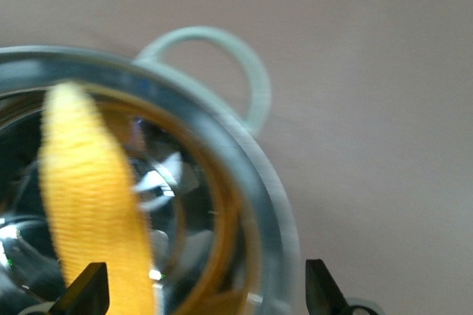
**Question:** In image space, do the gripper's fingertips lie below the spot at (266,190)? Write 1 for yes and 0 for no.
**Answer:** 1.

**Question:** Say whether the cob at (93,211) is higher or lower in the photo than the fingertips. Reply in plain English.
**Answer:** The cob at (93,211) is higher in the photo.

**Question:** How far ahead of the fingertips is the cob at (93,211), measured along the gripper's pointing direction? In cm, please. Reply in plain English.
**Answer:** The along-axis distance from the fingertips to the cob at (93,211) works out to 3.0 centimeters.

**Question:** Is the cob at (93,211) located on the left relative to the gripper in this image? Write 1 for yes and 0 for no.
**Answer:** 1

